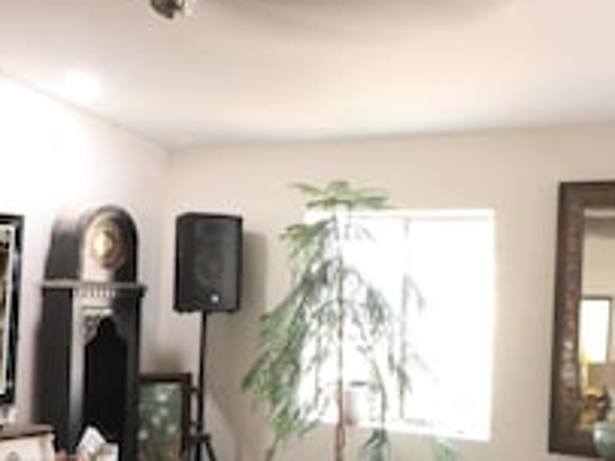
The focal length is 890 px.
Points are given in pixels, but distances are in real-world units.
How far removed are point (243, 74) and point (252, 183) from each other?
3.84 feet

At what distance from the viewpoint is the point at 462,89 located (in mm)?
3902

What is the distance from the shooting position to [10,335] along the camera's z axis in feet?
14.2

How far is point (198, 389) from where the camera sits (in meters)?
5.03

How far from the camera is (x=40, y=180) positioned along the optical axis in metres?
4.80

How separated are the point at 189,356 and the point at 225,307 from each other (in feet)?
2.02

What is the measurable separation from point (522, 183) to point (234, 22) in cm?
165

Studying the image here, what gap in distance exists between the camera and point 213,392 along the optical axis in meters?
5.20

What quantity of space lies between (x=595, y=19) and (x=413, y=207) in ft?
5.79

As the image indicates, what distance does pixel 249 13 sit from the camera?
336 centimetres

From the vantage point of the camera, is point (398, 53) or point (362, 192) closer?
point (398, 53)

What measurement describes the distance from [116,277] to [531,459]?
7.72 ft

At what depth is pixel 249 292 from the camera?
5.14 m

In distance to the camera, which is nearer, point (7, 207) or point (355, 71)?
point (355, 71)

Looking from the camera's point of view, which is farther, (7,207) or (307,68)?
(7,207)

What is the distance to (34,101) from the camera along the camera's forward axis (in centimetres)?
478

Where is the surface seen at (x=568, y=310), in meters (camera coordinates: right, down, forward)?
(1.22, 0.38, 4.06)

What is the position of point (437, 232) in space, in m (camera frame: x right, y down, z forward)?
(0.70, 0.01, 4.70)

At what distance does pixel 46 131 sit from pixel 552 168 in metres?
2.61

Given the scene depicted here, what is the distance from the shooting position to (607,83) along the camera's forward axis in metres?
3.60

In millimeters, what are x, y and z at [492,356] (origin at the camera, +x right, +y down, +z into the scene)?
(924, 624, 4339)
